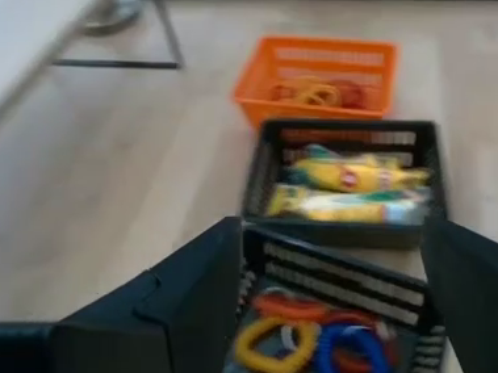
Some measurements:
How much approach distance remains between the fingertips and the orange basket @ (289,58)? 39.7 cm more.
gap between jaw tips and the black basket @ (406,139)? I estimate 28.5 cm.
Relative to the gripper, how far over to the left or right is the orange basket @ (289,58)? Best guess: 1.4 cm left.
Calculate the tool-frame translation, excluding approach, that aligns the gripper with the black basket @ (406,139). The gripper should go 9.1 cm right and 5.9 cm down.
